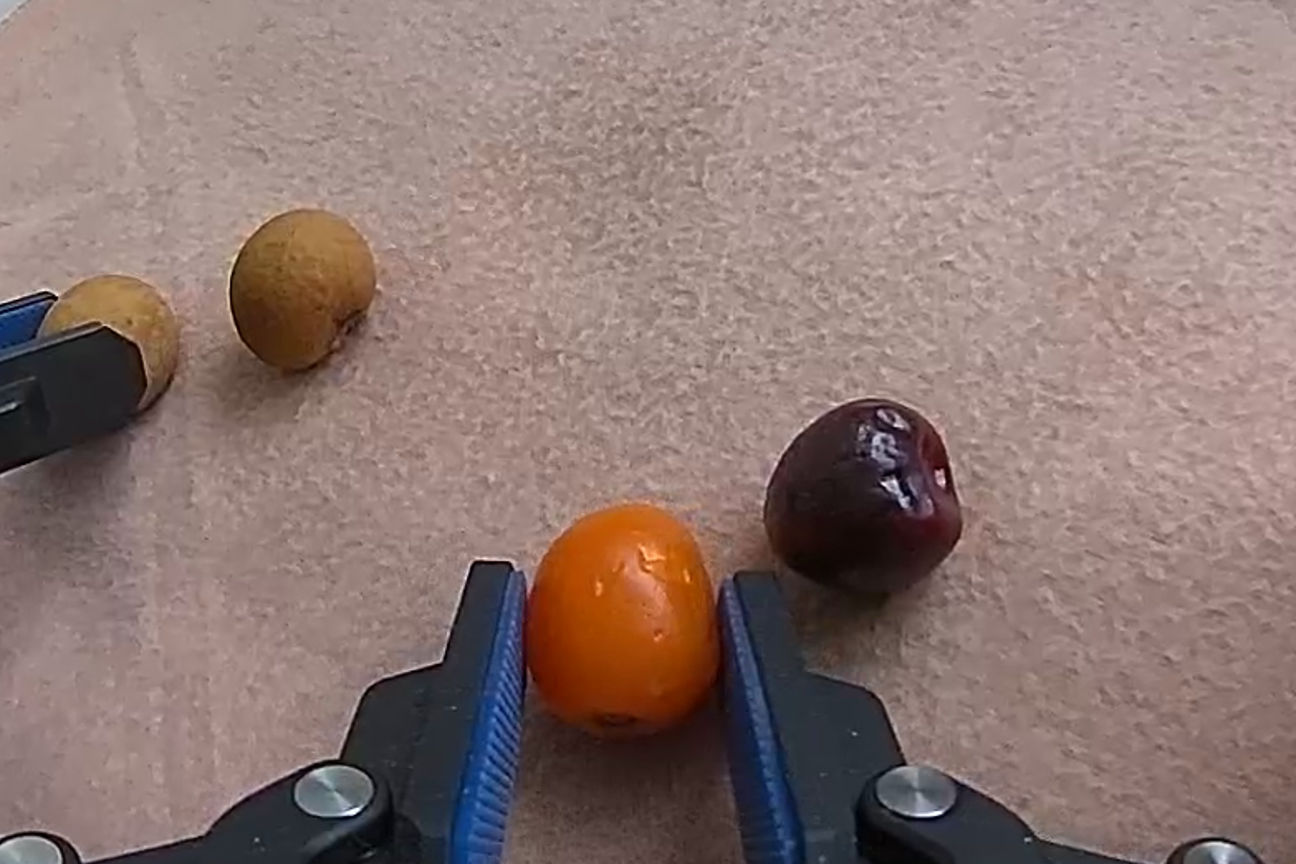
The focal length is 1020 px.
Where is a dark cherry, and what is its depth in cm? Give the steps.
Position in the image: (863, 500)
Edge pixels: (834, 407), (883, 593)
Size in the image = sqrt((883 - 834)^2 + (593 - 407)^2) = 192 px
Physical size: about 2.3 cm
Depth = focal length * physical size / size in the image = 1020 * 2.3 / 192 = 12.2 cm
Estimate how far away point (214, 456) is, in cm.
16.9
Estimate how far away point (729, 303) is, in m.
0.157
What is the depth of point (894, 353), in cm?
14.4
